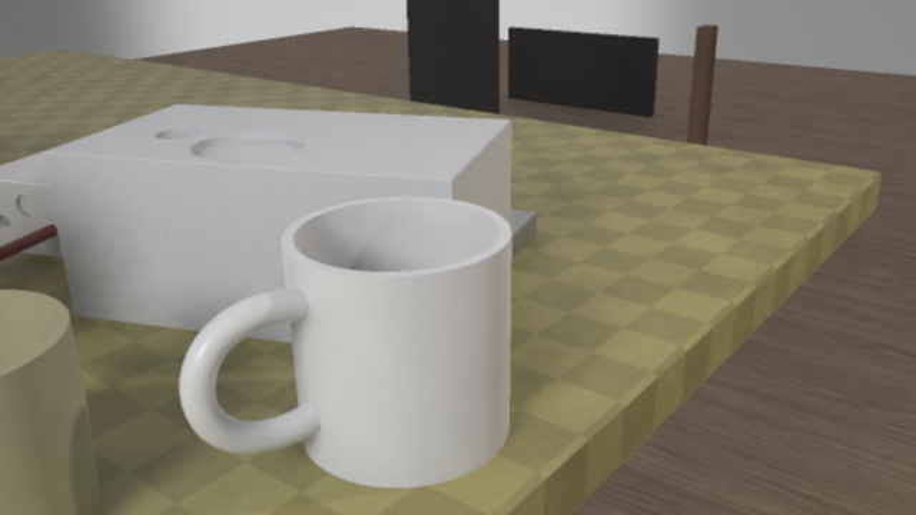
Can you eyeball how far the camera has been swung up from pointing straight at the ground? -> ~68°.
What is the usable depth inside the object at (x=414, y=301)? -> ~6.5 cm.
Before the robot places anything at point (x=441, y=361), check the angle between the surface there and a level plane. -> ~90°.
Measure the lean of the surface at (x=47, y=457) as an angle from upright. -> ~2°.
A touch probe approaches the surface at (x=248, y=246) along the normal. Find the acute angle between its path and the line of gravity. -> ~90°.
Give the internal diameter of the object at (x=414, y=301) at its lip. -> ~6.8 cm.
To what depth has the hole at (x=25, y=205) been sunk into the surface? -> ~0.3 cm.
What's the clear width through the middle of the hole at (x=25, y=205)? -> ~1.3 cm.
